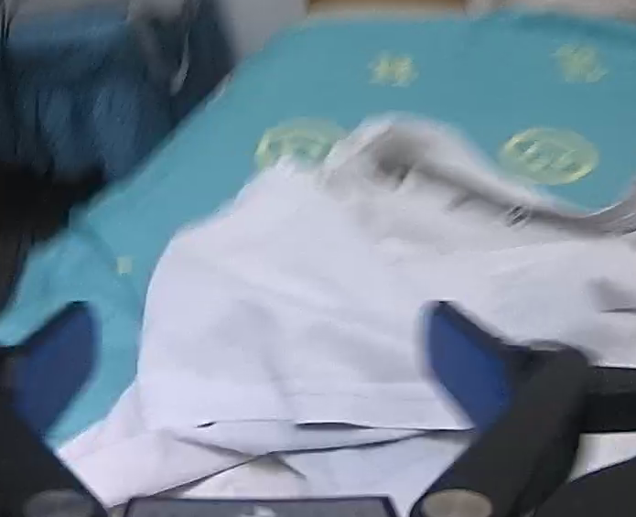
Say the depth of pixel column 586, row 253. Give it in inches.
14.2 in.
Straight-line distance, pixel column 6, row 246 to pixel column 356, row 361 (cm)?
98.5 cm.
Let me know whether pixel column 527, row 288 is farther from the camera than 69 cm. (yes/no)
No.
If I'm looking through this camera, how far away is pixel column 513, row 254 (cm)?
38.4 cm.
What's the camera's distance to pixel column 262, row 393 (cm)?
30.2 cm.
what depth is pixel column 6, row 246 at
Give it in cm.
111.1 cm.
